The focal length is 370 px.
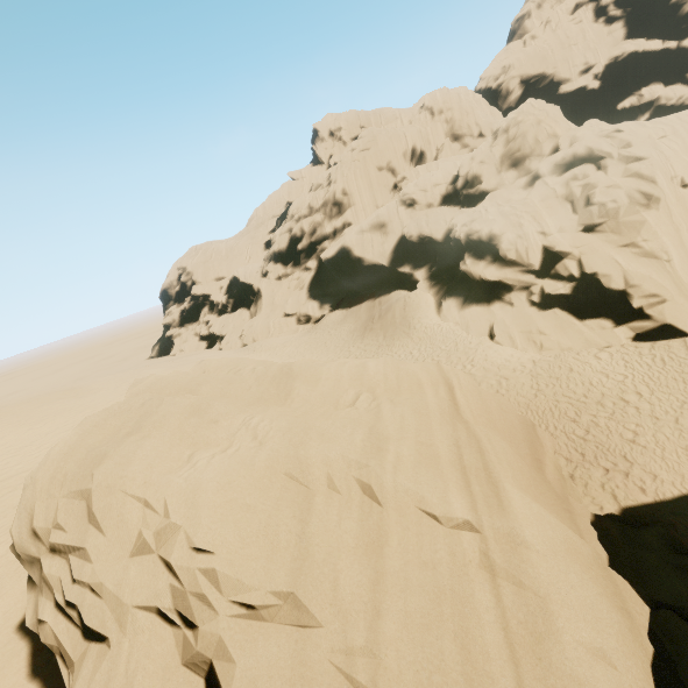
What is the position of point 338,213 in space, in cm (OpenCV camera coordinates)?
(-65, -1491, 4218)

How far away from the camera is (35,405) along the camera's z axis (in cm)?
2056

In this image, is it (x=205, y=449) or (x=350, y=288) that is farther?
(x=350, y=288)

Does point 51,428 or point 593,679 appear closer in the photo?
point 593,679

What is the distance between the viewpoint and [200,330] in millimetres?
56732

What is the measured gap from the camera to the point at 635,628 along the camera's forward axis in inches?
157

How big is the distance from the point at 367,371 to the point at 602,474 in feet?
24.9

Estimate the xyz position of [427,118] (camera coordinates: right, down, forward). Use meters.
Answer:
(10.72, -28.92, 47.13)

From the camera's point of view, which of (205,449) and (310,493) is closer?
(310,493)

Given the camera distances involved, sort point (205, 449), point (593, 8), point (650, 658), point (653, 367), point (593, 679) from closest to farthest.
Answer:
point (593, 679), point (650, 658), point (205, 449), point (653, 367), point (593, 8)

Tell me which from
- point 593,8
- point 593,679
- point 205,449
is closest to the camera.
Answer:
point 593,679

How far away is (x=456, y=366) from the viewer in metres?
18.2

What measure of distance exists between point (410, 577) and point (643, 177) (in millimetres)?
21877

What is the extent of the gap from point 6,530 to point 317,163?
56.0 metres

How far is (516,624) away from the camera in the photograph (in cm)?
398

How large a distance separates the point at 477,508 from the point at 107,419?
6.15m

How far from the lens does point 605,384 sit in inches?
534

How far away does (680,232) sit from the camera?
53.4 ft

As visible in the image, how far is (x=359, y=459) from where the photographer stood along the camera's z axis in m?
5.39

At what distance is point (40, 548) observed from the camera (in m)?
5.46

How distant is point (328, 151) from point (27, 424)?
50306mm

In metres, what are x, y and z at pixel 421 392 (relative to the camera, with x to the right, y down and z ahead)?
(1.70, 1.05, 8.12)

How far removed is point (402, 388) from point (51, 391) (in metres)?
27.1
